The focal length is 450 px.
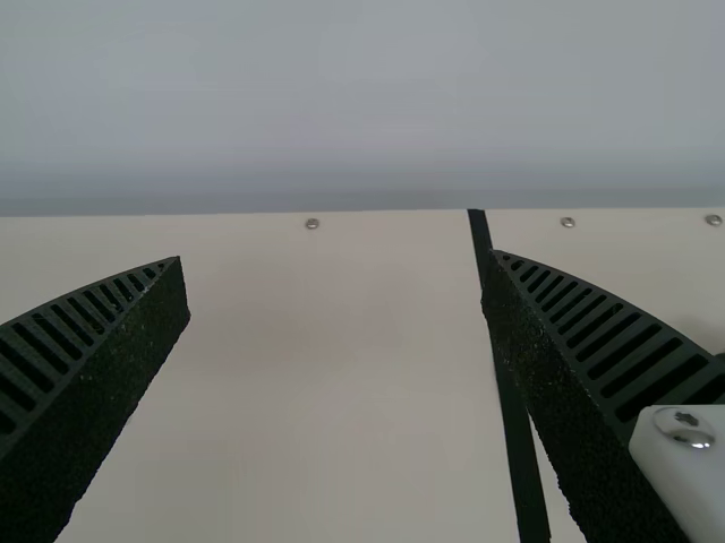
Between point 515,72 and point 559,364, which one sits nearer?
point 559,364

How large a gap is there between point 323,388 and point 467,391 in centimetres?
10.9

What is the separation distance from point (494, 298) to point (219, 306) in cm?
32.8

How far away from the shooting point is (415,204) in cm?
52.2

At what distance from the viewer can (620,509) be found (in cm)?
6.3

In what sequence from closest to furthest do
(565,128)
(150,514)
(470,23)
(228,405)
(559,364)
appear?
1. (559,364)
2. (150,514)
3. (228,405)
4. (470,23)
5. (565,128)

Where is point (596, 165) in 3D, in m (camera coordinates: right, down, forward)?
(0.249, -0.113, 0.472)

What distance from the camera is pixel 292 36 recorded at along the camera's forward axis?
38.0cm

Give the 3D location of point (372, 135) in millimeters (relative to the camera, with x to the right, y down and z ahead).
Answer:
(9, -139, 453)

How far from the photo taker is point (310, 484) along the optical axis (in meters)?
0.30

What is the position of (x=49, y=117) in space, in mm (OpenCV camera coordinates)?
(-318, -156, 445)

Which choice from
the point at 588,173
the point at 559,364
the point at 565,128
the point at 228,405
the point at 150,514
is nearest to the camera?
the point at 559,364

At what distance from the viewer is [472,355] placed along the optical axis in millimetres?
351

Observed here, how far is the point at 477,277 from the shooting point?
39.7 cm

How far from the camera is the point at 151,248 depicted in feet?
1.46

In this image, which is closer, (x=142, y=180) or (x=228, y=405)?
(x=228, y=405)

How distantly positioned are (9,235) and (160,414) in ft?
0.98

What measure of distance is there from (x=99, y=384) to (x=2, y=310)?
1.427ft

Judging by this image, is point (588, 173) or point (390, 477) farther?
point (588, 173)

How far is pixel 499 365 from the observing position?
0.34 meters

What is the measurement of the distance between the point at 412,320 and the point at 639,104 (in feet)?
0.99

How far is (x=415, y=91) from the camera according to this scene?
16.43 inches

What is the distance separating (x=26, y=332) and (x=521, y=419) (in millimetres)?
311
